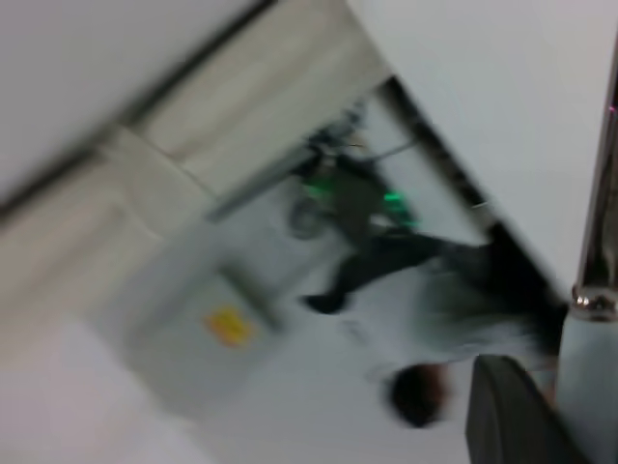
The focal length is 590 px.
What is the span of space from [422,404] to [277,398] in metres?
0.861

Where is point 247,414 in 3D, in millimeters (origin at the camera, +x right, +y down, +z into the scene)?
(-289, 903, 3008)

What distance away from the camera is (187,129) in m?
0.822

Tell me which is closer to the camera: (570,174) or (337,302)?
(570,174)

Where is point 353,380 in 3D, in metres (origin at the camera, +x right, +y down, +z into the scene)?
(0.253, 0.729, 2.997)

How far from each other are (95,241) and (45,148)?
0.476 ft

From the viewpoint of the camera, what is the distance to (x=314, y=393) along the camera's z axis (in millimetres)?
3007

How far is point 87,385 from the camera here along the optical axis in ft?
8.867

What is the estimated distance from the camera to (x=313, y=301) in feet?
8.772

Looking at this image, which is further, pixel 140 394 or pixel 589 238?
pixel 140 394

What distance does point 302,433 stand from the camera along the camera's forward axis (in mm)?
3009

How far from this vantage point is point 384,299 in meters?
2.954

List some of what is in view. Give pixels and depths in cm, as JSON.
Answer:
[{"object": "blue spoon", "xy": [586, 382], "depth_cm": 11.5}]

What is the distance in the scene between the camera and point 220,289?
118.46 inches

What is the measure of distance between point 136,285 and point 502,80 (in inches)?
106.07

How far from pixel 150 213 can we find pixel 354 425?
2430 millimetres

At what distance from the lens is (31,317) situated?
85.8 cm
